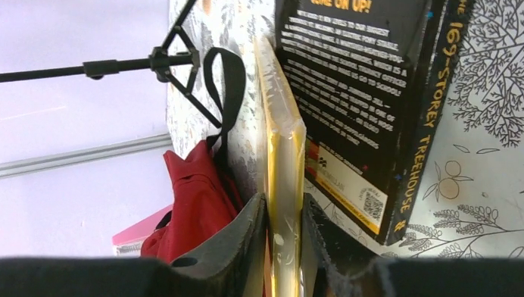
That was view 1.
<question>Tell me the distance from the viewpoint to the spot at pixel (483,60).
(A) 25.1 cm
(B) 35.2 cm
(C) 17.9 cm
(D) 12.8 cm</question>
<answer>(D)</answer>
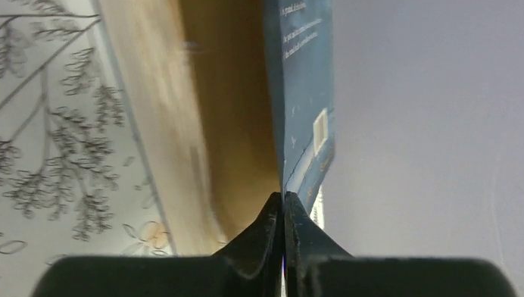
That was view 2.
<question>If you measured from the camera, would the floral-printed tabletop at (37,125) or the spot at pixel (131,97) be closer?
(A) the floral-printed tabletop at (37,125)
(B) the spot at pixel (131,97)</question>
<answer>(A)</answer>
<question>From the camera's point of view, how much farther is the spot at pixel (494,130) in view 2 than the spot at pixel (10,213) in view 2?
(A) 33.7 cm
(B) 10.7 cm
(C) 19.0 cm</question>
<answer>(B)</answer>
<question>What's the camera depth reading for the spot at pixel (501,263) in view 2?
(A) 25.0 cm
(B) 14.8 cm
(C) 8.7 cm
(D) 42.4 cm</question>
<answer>(A)</answer>
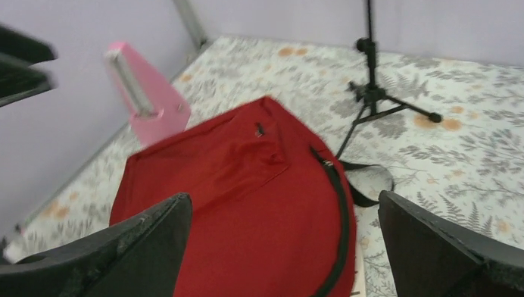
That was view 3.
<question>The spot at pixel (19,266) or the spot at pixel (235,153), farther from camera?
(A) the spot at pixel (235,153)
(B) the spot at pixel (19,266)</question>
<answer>(A)</answer>
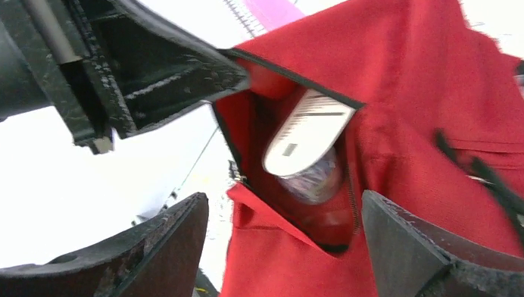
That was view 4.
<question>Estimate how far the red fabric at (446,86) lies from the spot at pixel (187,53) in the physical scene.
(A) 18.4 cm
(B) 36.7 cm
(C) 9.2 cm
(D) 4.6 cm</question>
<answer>(A)</answer>
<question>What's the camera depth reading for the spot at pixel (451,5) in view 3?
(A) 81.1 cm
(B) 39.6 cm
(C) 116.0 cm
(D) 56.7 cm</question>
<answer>(D)</answer>
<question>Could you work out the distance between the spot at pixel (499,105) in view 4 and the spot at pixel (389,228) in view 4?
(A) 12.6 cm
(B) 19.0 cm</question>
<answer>(B)</answer>
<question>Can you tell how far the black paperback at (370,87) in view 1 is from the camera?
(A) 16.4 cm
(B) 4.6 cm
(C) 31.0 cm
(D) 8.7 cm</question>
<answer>(A)</answer>
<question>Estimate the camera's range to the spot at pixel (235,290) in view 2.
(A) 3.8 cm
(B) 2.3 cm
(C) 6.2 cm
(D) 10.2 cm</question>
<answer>(A)</answer>
